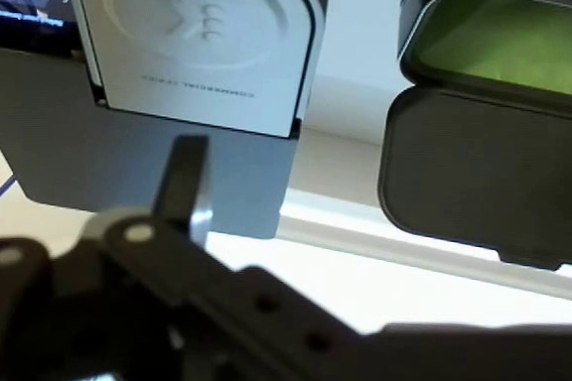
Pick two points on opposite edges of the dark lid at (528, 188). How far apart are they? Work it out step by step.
Actual size ≈ 11.5 cm
Edges: (514, 262), (543, 112)
Size in pixels = √((543 − 514)² + (262 − 112)²) = 153 px
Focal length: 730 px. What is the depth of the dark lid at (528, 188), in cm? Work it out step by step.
Distance = focal length × actual size ÷ size in pixels = 730 × 11.5 ÷ 153 = 54.9 cm
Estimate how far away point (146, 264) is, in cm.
10.7
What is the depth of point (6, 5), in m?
0.407
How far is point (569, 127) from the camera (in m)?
0.552
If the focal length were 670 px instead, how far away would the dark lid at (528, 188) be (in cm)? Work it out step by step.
Distance = focal length × actual size ÷ size in pixels = 670 × 11.5 ÷ 153 = 50.4 cm
